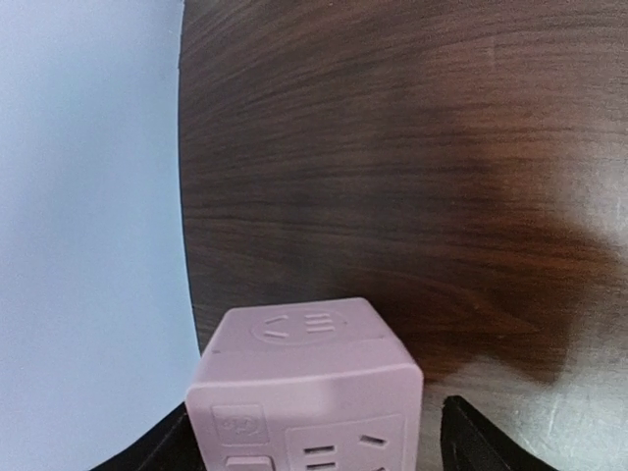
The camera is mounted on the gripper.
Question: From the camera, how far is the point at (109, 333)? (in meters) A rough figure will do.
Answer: 0.23

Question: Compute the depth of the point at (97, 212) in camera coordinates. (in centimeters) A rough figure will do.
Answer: 22

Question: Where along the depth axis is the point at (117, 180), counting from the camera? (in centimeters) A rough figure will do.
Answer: 23

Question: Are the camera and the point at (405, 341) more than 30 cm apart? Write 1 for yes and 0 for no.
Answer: 0

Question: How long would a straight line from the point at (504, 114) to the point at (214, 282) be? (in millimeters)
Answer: 176

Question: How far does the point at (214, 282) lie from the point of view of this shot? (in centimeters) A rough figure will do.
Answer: 19

